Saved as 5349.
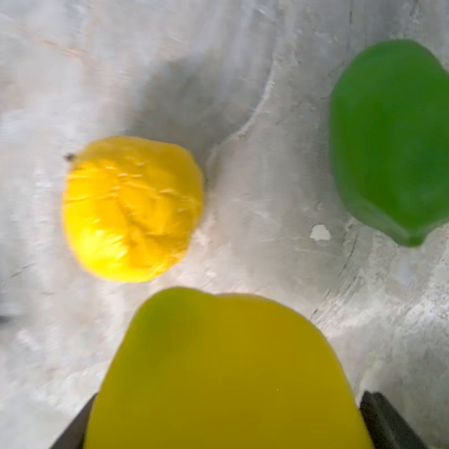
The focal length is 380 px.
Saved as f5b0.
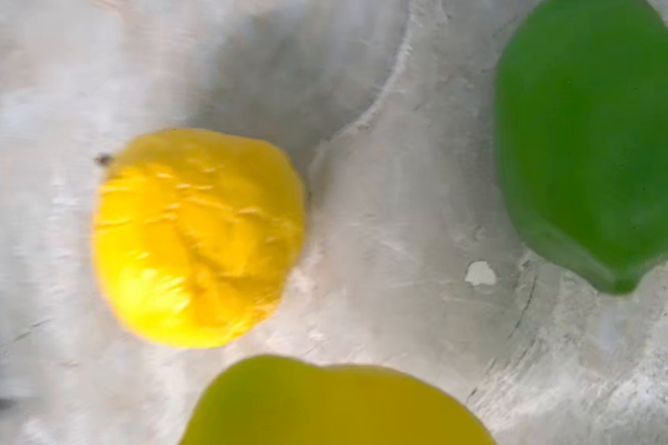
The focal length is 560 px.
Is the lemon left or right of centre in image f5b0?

left

